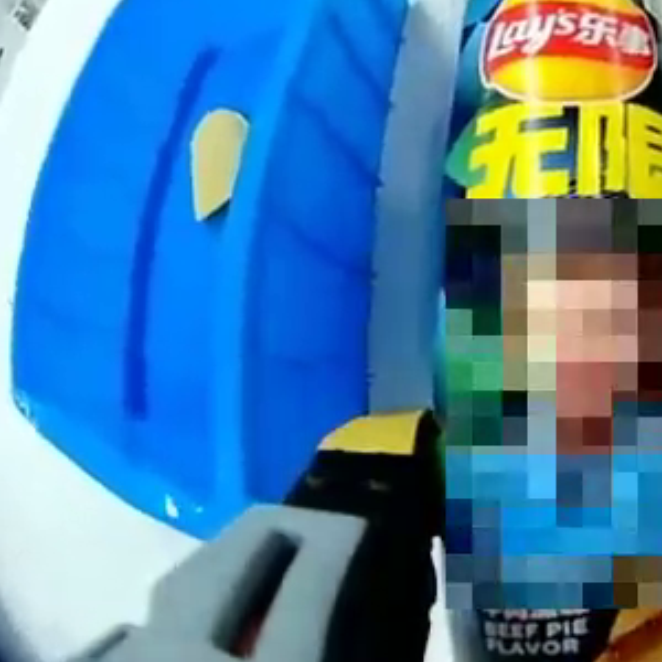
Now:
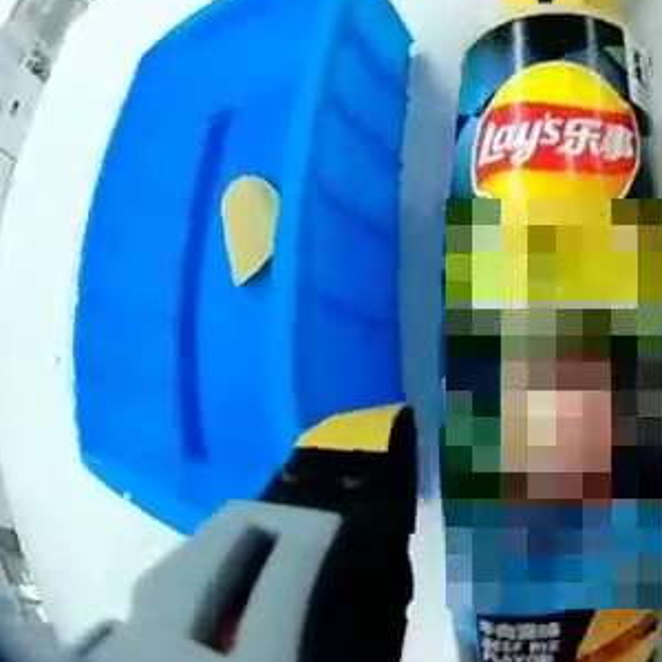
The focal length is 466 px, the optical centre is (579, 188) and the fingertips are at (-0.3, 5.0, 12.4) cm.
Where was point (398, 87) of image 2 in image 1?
[394, 29]
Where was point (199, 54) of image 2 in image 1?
out of view
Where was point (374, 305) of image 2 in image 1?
[349, 248]
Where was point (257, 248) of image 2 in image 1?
[222, 182]
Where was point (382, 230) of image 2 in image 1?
[366, 169]
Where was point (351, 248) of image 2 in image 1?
[332, 179]
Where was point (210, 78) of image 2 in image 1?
[202, 12]
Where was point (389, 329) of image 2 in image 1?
[364, 281]
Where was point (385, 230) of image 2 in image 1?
[368, 170]
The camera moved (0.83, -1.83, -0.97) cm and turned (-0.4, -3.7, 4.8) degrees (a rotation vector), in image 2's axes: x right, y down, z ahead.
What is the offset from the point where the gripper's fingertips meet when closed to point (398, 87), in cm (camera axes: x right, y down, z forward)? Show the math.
Same point in image 1: (394, 29)
Lens distortion: too large to triangulate
Estimated depth ≈ 20.0 cm
Right of the camera ≈ -8.4 cm
Down from the camera ≈ -4.7 cm
From the fingertips = (right, down, depth) - fingertips = (-8.4, -4.7, 20.0) - (-0.3, 5.0, 12.4) = (-8.1, -9.7, 7.6) cm
Between the fingers? no
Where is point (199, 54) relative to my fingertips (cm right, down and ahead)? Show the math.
Same point in image 1: out of view, so can't triangulate
Estimated depth ≈ 18.3 cm
Right of the camera ≈ -20.8 cm
Down from the camera ≈ -7.4 cm
From the fingertips = (right, down, depth) - fingertips = (-20.8, -7.4, 18.3) - (-0.3, 5.0, 12.4) = (-20.5, -12.4, 5.9) cm
Between the fingers? no
